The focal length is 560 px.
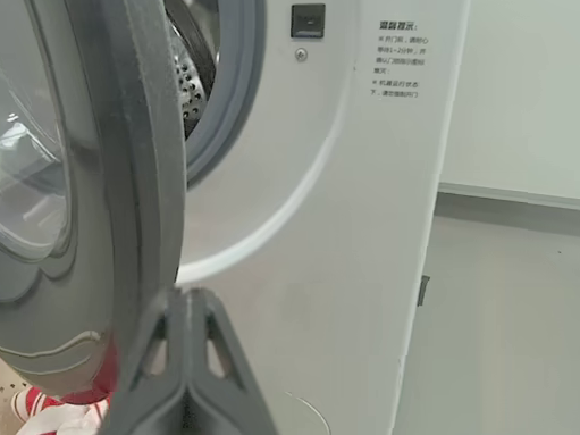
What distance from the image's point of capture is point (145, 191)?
0.208 meters

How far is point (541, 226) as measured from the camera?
112.5cm

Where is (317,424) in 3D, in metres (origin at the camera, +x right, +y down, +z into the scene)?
(0.027, 0.200, 0.542)

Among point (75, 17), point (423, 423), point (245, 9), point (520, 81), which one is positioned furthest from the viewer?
point (520, 81)

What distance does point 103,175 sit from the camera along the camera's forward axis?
20.4cm

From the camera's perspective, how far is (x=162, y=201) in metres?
0.213

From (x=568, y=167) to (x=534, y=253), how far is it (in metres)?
0.145

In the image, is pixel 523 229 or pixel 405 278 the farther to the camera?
pixel 523 229

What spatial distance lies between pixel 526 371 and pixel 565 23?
487mm

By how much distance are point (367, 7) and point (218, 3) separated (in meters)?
0.099

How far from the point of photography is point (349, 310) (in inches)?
18.43

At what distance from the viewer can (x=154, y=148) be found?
203mm

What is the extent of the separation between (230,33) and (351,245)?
0.174 m

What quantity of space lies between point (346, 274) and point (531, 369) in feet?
1.500

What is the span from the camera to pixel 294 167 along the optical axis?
440 millimetres

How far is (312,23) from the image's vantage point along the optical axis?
1.286 ft

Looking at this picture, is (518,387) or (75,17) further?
(518,387)

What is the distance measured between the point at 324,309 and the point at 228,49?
215 millimetres

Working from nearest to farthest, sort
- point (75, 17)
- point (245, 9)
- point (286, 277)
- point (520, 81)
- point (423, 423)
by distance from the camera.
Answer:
point (75, 17) → point (245, 9) → point (286, 277) → point (423, 423) → point (520, 81)

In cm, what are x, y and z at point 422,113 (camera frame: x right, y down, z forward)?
(7.9, -6.4, 38.5)

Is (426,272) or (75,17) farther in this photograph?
(426,272)

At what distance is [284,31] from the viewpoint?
0.399 meters

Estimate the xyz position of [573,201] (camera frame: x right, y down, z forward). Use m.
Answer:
(0.449, -0.021, 1.031)
